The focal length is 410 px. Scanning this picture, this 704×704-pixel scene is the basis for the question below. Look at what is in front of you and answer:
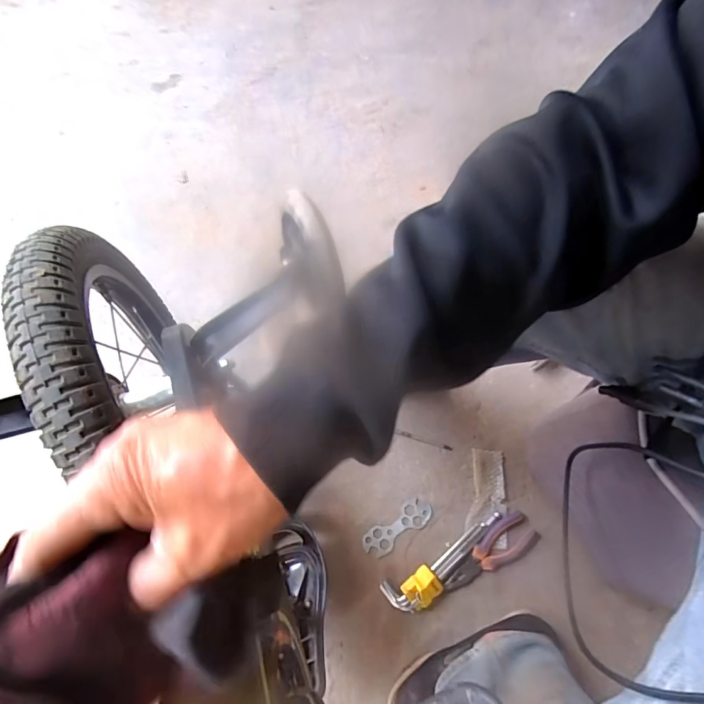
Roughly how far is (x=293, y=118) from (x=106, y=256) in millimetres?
802

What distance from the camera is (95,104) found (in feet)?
3.216

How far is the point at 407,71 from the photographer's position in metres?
1.079

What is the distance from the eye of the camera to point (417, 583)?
2.040 ft

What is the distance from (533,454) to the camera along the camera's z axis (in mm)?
718

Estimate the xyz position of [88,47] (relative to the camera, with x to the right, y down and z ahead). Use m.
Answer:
(-0.665, -0.770, 1.031)

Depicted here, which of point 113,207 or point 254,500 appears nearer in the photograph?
point 254,500

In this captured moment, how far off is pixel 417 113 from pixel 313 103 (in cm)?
26.6

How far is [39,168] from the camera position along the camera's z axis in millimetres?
911

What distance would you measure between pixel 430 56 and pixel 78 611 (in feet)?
4.310

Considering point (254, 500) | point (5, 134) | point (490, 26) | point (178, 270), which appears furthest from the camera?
point (490, 26)

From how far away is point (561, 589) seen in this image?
635mm

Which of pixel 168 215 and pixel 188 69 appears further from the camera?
pixel 188 69

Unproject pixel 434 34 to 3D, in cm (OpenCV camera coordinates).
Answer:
(22.1, -84.8, 108.9)

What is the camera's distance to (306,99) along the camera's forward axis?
1024 mm

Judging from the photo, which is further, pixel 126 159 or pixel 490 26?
pixel 490 26

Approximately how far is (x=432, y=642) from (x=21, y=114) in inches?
55.77

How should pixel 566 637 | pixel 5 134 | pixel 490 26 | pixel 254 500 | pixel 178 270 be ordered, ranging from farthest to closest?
1. pixel 490 26
2. pixel 5 134
3. pixel 178 270
4. pixel 566 637
5. pixel 254 500

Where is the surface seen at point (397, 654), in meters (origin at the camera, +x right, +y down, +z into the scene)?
(0.070, 0.461, 0.623)

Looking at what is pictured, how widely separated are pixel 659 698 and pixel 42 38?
1.629m

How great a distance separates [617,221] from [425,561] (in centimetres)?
62.0

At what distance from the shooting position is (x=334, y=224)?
2.988 ft

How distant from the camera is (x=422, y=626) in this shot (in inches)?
25.02
